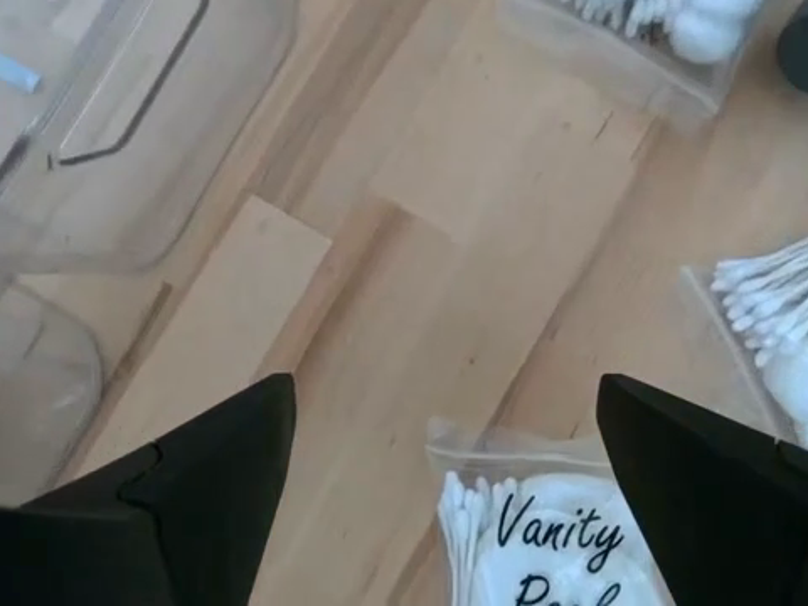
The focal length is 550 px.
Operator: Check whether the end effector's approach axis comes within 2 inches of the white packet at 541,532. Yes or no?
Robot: no
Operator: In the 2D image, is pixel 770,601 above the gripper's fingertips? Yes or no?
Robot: no
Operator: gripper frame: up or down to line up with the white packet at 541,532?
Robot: down
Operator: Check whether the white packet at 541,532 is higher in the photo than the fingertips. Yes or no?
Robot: no
